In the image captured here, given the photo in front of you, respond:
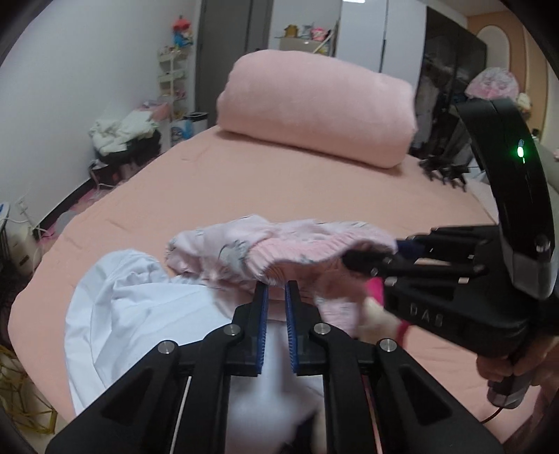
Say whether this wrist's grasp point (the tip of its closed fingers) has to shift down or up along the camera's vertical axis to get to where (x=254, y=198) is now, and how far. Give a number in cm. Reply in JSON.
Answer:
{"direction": "up", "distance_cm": 10.7}

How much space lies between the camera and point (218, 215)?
0.421 m

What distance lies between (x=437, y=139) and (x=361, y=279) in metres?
2.295

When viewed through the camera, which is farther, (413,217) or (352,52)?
(352,52)

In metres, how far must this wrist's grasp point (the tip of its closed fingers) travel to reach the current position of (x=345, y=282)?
0.051

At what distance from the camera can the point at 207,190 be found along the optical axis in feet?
1.600

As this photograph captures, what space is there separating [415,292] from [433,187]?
37.30 inches

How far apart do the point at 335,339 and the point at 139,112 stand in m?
1.949

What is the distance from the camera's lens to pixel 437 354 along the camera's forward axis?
0.223m

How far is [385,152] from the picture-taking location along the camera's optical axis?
683 millimetres

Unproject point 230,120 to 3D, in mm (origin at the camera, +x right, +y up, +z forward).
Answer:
(-172, 419, 728)

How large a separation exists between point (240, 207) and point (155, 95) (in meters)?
2.040

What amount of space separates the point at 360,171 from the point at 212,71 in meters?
2.359

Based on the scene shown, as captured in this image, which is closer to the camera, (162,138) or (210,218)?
(210,218)

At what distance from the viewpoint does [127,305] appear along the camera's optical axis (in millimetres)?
159

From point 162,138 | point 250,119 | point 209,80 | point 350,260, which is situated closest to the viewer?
point 350,260

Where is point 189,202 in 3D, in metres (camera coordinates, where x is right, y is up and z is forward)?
(-0.188, 0.061, 0.440)

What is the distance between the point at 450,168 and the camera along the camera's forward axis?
0.861 meters

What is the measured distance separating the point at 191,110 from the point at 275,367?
2688 mm

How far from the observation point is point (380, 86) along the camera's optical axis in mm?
603

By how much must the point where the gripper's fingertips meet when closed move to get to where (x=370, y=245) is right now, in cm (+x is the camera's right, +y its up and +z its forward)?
(6.8, 2.4, 1.3)

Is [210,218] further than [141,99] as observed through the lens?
No

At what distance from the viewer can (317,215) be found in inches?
18.31

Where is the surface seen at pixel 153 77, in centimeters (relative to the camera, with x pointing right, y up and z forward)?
(-117.2, 147.6, 143.3)

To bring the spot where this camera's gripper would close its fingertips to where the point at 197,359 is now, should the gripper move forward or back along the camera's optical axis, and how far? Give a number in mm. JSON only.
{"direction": "back", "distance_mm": 72}

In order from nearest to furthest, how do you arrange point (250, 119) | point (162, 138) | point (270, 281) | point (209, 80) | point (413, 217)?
point (270, 281) < point (413, 217) < point (250, 119) < point (162, 138) < point (209, 80)

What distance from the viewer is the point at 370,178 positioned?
67.2cm
